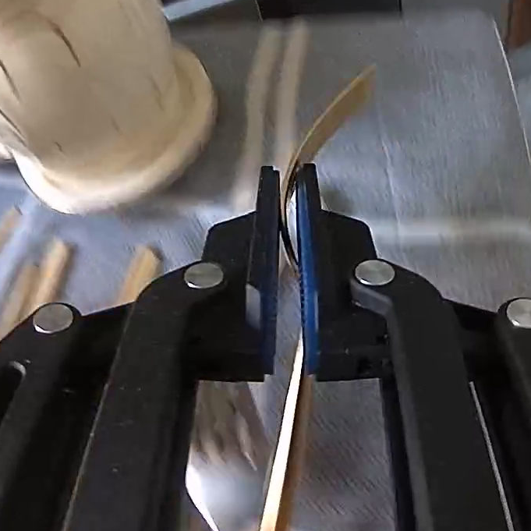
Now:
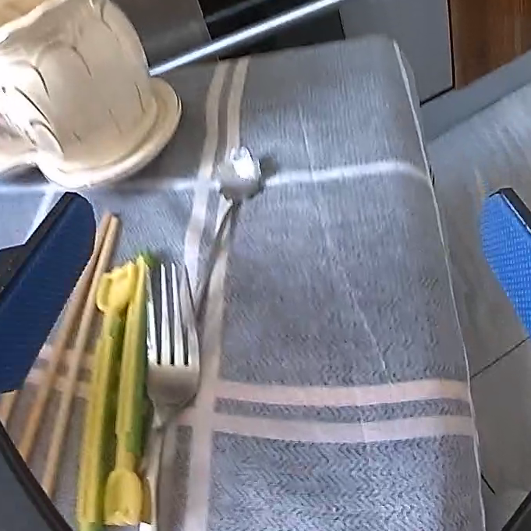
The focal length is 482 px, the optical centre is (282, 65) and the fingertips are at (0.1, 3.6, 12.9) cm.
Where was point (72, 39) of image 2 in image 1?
[54, 12]
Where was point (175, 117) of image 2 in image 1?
[204, 111]
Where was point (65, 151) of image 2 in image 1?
[45, 162]
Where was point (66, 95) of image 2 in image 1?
[41, 93]
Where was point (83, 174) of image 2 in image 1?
[71, 190]
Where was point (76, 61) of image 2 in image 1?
[58, 45]
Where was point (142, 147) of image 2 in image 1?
[157, 158]
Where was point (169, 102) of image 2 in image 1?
[197, 86]
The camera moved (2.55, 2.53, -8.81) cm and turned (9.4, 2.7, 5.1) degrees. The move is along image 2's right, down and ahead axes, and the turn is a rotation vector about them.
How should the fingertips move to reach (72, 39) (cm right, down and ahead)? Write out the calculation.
Same point in image 1: (54, 12)
Lens distortion: significant, but it mostly cancels in the depth
Corrected for the turn = (54, 12) rotated by (-9.4, -2.7, -5.1) degrees = (25, 113)
Shift in y = 113 − 39 = 74 px
Pixels from centre = 113 − 65 = 48 px
Depth = (focal length × move down − pixels from centre × move ahead) / shift = (482 × 2.53 − 48 × (-8.81)) / 74 = (1219.46 − (-422.88)) / 74 = 1642.34 / 74 = 22.2 cm
Right of the camera ≈ -10.4 cm
Down from the camera ≈ -1.3 cm
Offset = (right, down, depth) − fingertips = (-10.4, -1.3, 22.2) − (0.1, 3.6, 12.9) = (-10.5, -4.9, 9.3) cm
Between the fingers? no
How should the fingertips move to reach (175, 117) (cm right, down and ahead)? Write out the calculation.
Same point in image 1: (204, 111)
Lens distortion: small
Corrected for the turn = (204, 111) rotated by (-9.4, -2.7, -5.1) degrees = (186, 202)
Shift in y = 202 − 117 = 85 px
Pixels from centre = 202 − 65 = 137 px
Depth = (focal length × move down − pixels from centre × move ahead) / shift = (482 × 2.53 − 137 × (-8.81)) / 85 = (1219.46 − (-1206.97)) / 85 = 2426.43 / 85 = 28.5 cm
Right of the camera ≈ -6.5 cm
Down from the camera ≈ 3.1 cm
Offset = (right, down, depth) − fingertips = (-6.5, 3.1, 28.5) − (0.1, 3.6, 12.9) = (-6.6, -0.5, 15.6) cm
Between the fingers? no
